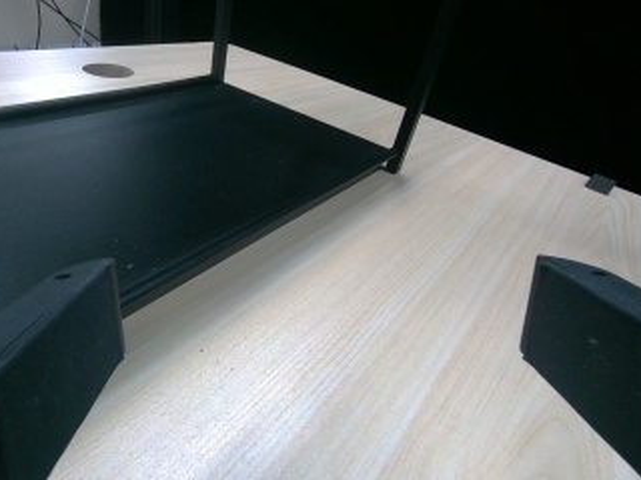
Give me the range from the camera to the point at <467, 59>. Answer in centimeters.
74.7

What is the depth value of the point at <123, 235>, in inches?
7.3

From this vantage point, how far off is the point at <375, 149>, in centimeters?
33.7

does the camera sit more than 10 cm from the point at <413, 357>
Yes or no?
Yes

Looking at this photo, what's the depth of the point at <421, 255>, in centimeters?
24.5

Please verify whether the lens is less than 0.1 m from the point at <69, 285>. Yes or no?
Yes

